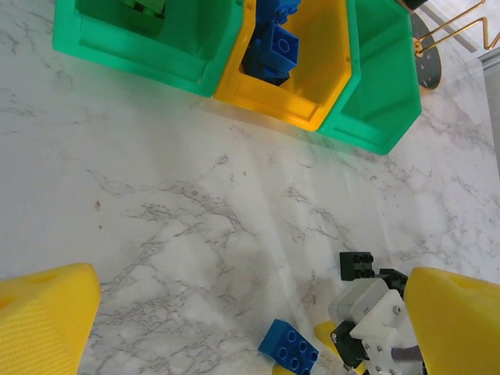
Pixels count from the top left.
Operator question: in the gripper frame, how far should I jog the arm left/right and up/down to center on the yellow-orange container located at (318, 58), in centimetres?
6.9 cm right, 3.1 cm up
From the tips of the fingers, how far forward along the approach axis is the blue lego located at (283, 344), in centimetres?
9.5 cm
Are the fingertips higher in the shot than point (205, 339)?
yes
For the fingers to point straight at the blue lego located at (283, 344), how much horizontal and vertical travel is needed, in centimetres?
2.8 cm right, 17.8 cm down
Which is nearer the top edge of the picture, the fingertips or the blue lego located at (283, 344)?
the fingertips
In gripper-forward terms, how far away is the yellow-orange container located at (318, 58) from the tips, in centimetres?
28.7 cm
